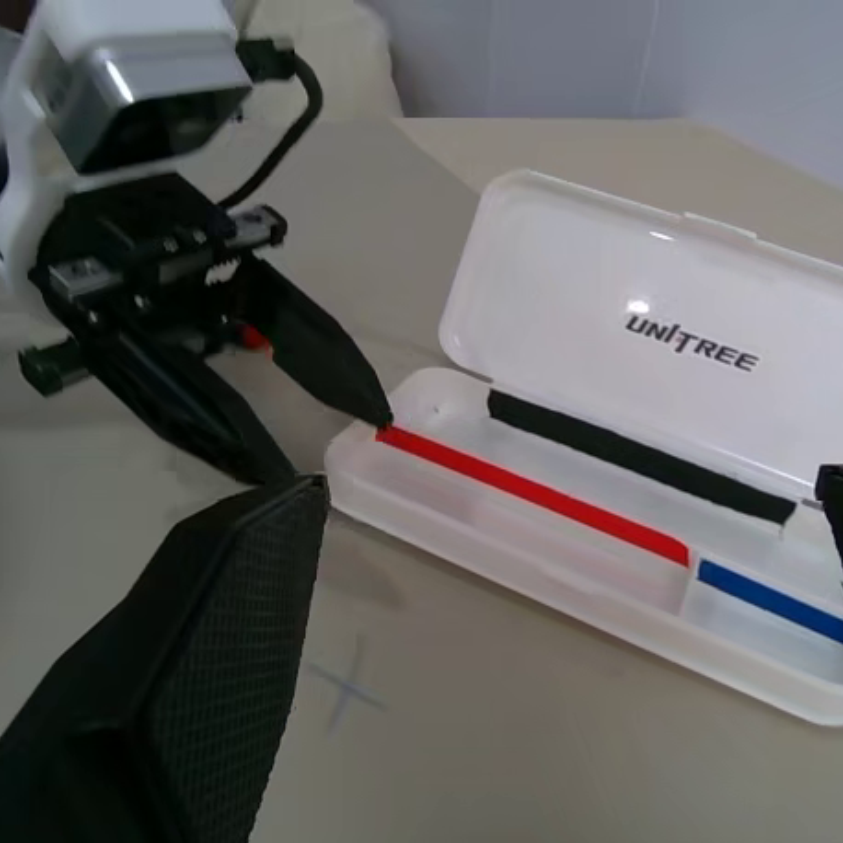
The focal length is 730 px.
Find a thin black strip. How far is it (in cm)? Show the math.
Position in the image: (577, 433)
Edge pixels: (488, 401), (789, 516)
Apparent span = √((789 - 488)² + (516 - 401)²) = 322 px
Real span ≈ 13.8 cm
Depth = focal length · real span / apparent span = 730 · 13.8 / 322 = 31.3 cm
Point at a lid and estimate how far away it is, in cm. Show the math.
Position in the image: (757, 359)
Edge pixels: (661, 447), (737, 230)
Apparent span = √((737 - 661)² + (447 - 230)²) = 230 px
Real span ≈ 9.5 cm
Depth = focal length · real span / apparent span = 730 · 9.5 / 230 = 30.2 cm
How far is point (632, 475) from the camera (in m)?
0.318
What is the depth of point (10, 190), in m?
0.204
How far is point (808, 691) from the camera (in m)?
0.234
